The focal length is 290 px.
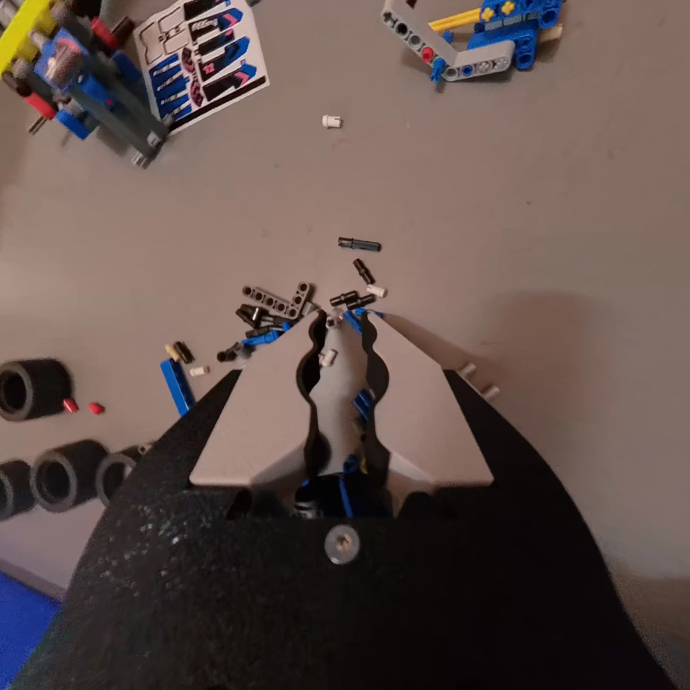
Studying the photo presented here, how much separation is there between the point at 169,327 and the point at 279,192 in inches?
4.56

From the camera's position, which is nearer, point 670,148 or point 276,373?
point 276,373

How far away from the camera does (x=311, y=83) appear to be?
17.2cm

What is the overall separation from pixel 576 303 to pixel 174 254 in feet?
0.786

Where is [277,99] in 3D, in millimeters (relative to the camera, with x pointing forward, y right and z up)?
(177, -41, 150)

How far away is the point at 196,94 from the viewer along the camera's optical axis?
0.619 ft

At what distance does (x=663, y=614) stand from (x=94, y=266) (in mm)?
389

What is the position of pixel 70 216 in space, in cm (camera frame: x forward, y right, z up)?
(21.4, -20.3, 9.5)

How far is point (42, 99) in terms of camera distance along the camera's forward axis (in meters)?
0.193

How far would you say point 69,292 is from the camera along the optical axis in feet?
0.708

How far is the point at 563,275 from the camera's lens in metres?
0.145

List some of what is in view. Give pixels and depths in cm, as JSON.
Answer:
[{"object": "long black pin", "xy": [359, 243], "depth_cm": 16.3}, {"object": "blue beam", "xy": [177, 384], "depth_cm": 18.8}, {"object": "sticker sheet", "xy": [201, 63], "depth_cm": 18.7}, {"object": "grey L-shaped beam", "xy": [275, 304], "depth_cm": 17.2}, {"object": "larger build", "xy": [70, 74], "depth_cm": 14.5}, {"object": "loose white pin", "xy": [331, 121], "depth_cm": 16.5}]

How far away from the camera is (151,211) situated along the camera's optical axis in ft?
0.653

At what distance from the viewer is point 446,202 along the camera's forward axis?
0.516 feet

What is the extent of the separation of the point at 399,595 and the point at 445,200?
16.9 cm

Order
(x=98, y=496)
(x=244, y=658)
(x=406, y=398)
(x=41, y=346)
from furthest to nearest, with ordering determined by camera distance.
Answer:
1. (x=41, y=346)
2. (x=98, y=496)
3. (x=406, y=398)
4. (x=244, y=658)

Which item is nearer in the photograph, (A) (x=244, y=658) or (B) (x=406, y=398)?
(A) (x=244, y=658)

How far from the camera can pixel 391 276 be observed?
16.4 cm
